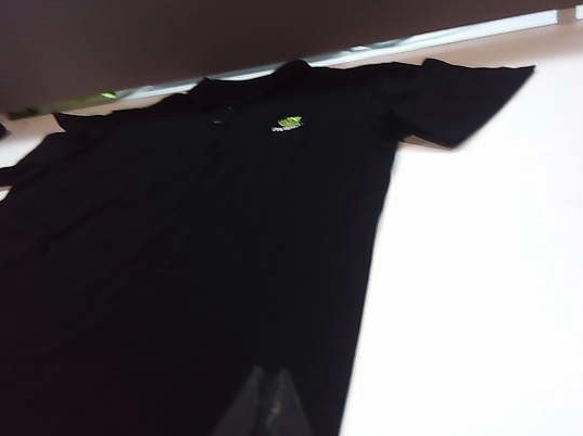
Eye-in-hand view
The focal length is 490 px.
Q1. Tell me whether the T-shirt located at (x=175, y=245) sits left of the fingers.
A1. Yes.

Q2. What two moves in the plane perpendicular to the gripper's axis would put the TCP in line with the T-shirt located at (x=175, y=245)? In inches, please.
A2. Left by 4.8 inches, down by 7.1 inches.

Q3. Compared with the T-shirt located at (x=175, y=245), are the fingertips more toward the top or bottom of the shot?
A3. Bottom.

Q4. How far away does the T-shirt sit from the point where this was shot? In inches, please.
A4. 17.0 inches.

